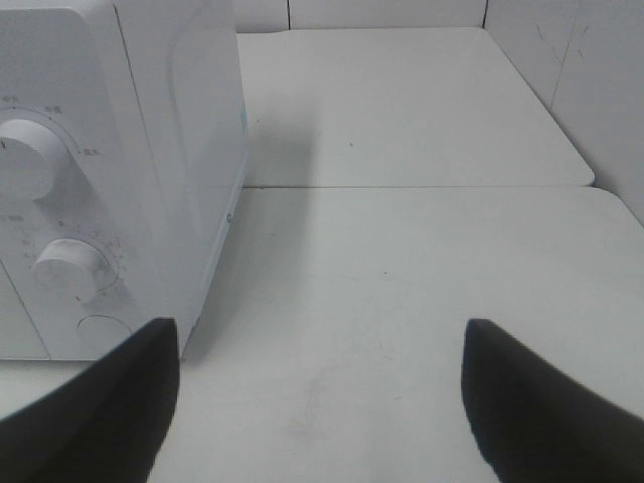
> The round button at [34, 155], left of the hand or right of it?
left
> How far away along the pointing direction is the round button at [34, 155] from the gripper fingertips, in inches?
5.3
